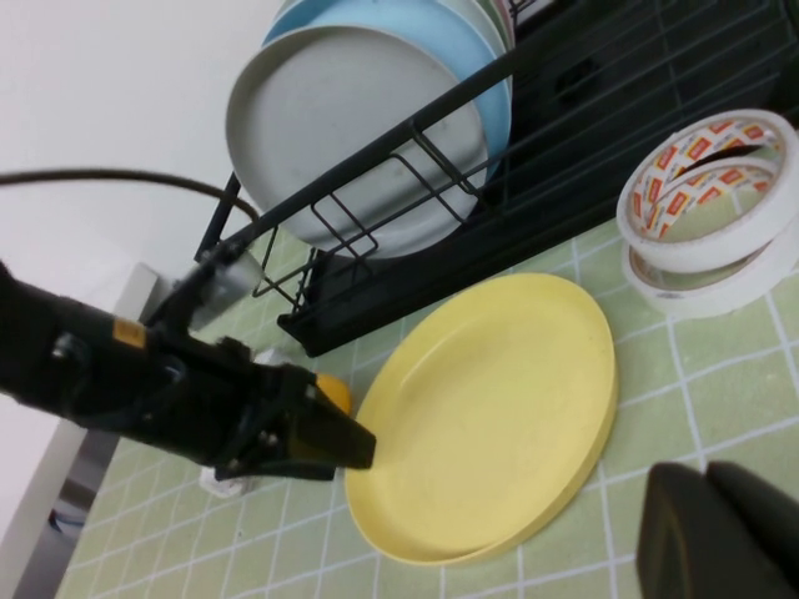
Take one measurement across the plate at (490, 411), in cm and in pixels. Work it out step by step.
Physical span ≈ 18.7 cm
Opposite edges: (367, 540), (599, 308)
Apparent span = √((599 - 367)² + (540 - 308)²) = 328 px
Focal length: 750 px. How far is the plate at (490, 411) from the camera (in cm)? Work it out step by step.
Distance from the camera = focal length · physical span / apparent span = 750 · 18.7 / 328 = 42.8 cm
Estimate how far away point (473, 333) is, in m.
0.50
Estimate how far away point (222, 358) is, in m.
0.42
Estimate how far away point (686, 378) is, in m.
0.38
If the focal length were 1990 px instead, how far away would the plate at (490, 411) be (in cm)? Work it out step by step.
Distance from the camera = focal length · physical span / apparent span = 1990 · 18.7 / 328 = 113.5 cm
